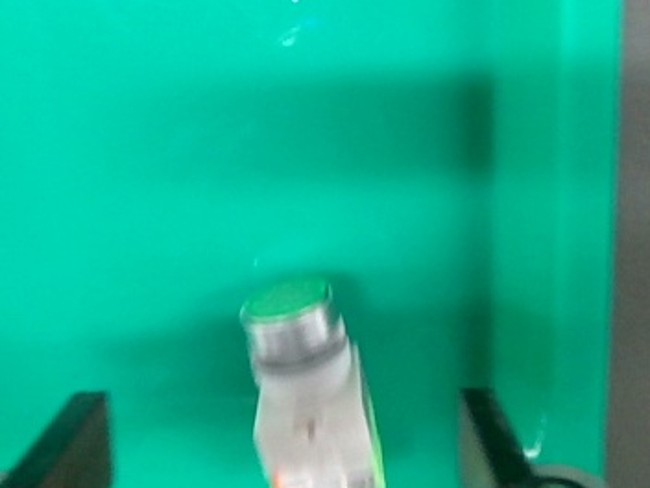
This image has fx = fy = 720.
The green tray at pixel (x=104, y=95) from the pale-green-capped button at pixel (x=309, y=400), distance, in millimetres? about 101 mm
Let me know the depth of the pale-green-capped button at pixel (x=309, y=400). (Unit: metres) about 0.195 m
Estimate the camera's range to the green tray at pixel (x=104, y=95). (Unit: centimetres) about 19.8 cm
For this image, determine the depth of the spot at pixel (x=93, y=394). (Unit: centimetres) about 15.5 cm
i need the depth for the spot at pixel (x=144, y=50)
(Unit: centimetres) about 19.4 cm
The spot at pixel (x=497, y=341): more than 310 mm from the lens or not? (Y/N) N
